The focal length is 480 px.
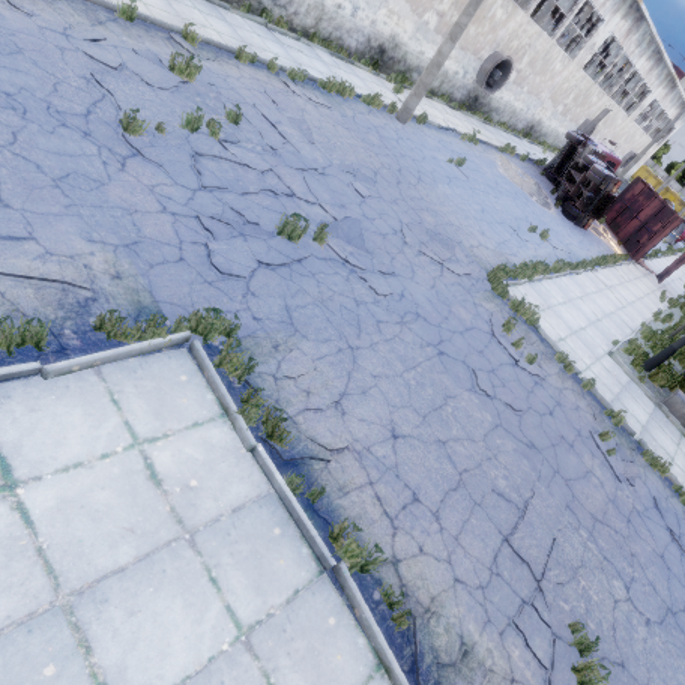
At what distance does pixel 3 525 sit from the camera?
3966 mm

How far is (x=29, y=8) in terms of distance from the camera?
9.19 metres

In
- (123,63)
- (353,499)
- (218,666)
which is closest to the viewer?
(218,666)

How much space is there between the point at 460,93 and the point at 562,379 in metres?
21.3

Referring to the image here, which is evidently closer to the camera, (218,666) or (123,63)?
(218,666)

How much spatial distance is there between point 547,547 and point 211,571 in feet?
15.9

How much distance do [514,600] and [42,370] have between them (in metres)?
5.87

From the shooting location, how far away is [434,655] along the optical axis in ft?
15.9

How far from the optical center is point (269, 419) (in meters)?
5.64

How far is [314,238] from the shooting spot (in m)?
8.97

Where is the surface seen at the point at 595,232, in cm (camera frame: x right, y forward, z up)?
(1412, 2538, 613)

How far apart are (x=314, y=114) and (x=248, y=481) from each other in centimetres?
1141

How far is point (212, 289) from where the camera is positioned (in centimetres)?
685

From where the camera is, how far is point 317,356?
701cm

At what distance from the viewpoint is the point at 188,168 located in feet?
27.8

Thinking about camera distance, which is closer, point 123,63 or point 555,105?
point 123,63

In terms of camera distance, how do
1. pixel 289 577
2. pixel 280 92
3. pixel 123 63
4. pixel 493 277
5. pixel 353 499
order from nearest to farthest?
pixel 289 577, pixel 353 499, pixel 123 63, pixel 493 277, pixel 280 92

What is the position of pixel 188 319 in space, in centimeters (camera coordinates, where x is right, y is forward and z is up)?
(-186, 620, 28)

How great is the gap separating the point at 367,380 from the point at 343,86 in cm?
1276

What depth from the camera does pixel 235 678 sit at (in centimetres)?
397

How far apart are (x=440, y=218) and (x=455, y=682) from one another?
11.3 metres

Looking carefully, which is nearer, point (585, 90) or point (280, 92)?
point (280, 92)

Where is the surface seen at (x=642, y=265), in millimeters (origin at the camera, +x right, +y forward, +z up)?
(17288, 25959, 4447)
